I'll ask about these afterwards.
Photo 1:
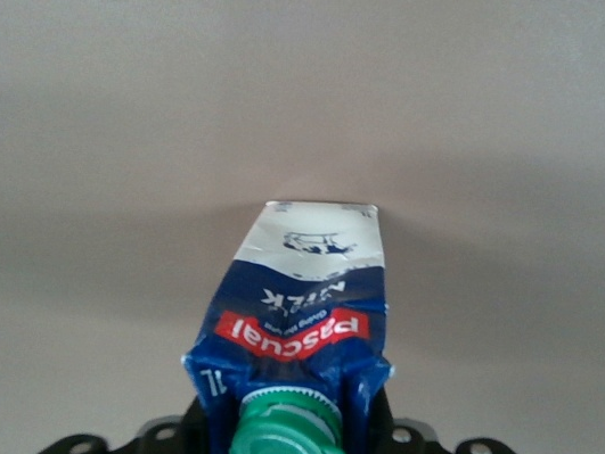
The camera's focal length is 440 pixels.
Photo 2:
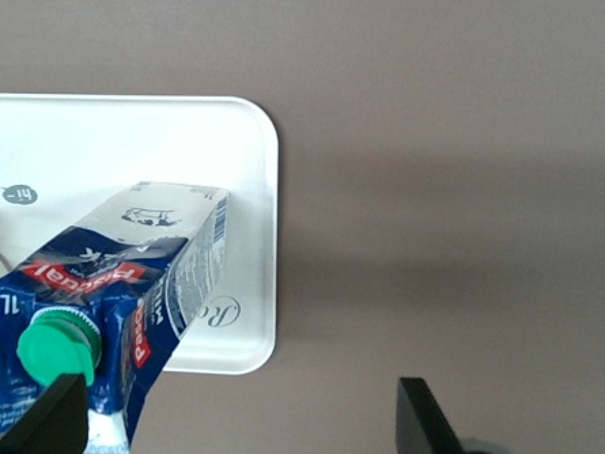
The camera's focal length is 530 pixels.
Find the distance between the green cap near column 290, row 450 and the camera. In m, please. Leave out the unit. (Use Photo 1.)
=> 0.117
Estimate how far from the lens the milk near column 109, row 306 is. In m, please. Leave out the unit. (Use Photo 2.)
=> 0.216
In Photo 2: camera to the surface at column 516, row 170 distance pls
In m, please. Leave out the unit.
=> 0.383
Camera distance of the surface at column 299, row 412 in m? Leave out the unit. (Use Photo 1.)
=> 0.120
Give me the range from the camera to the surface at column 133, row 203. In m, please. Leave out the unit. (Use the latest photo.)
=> 0.344
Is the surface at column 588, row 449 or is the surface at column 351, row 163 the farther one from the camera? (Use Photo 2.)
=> surface at column 588, row 449
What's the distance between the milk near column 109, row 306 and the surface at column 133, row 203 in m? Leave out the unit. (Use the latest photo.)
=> 0.141
